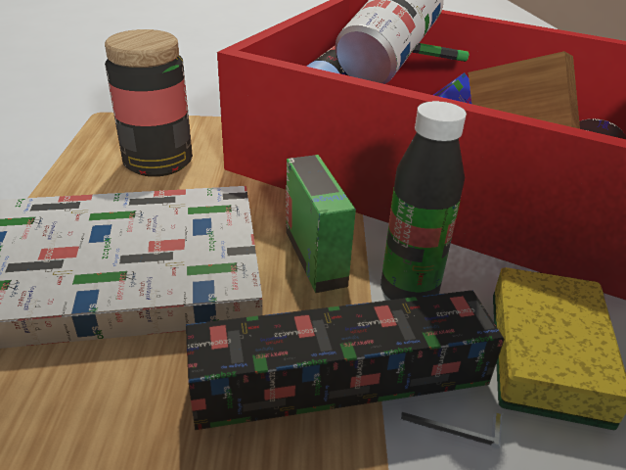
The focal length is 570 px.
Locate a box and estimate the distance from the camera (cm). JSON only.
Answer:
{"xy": [319, 222], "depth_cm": 39.6}

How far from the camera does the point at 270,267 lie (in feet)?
1.50

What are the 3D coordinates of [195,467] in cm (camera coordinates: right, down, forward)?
(-6.5, 12.8, 31.6)

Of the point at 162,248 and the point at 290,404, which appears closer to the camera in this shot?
the point at 290,404

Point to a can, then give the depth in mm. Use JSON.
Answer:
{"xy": [384, 36], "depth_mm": 522}

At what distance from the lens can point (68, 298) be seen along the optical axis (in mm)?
386

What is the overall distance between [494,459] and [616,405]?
0.258 ft

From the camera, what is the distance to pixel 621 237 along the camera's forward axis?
41.8 cm

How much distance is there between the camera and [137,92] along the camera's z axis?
50.6 cm

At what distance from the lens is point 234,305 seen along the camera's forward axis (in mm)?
392

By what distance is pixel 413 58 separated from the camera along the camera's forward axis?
682mm

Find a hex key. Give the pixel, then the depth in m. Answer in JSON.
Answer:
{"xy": [459, 431], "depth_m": 0.336}

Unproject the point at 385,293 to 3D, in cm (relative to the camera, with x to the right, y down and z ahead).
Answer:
(5.5, 4.4, 43.5)

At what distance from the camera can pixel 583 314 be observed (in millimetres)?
384

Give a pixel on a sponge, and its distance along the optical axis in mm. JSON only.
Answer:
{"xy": [558, 350], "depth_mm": 358}

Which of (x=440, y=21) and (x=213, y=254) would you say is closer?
(x=213, y=254)

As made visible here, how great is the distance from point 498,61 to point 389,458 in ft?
1.56

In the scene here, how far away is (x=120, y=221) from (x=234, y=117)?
15.1 cm

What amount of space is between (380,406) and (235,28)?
77.5 cm

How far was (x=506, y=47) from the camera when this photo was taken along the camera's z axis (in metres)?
0.62

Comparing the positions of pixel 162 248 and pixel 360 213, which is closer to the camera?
pixel 162 248
